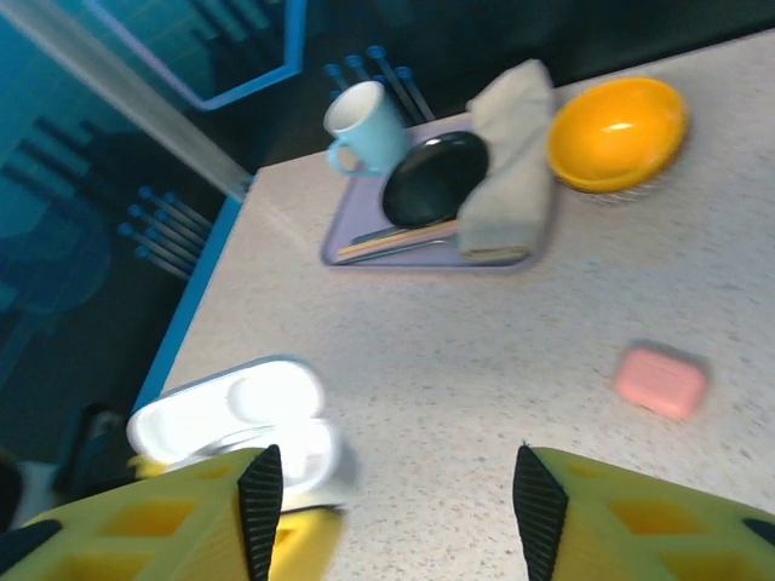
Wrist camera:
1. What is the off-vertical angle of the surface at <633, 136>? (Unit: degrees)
about 60°
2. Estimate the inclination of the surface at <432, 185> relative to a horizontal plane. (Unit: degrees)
about 4°
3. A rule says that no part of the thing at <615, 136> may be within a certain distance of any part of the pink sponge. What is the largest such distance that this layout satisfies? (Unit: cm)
about 12.6 cm
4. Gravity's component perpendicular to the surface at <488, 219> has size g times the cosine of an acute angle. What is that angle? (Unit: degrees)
about 16°
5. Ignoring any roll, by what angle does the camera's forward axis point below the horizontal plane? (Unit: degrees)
about 46°
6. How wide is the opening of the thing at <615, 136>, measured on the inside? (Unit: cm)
about 10.1 cm
